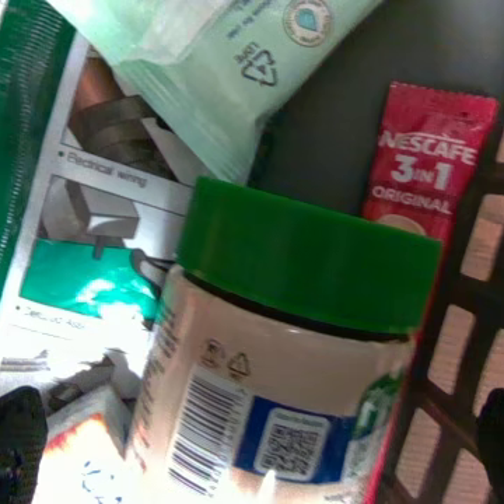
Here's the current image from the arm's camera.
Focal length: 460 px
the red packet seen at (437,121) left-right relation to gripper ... right
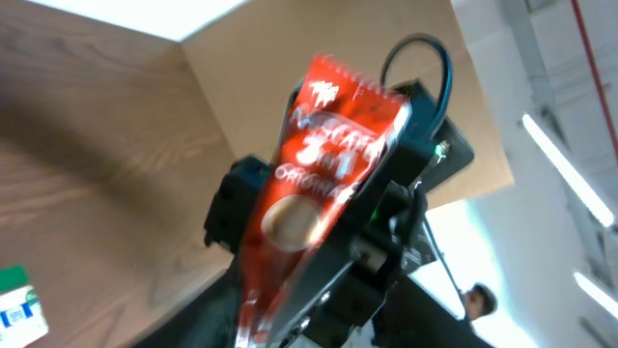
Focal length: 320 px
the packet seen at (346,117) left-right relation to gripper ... right
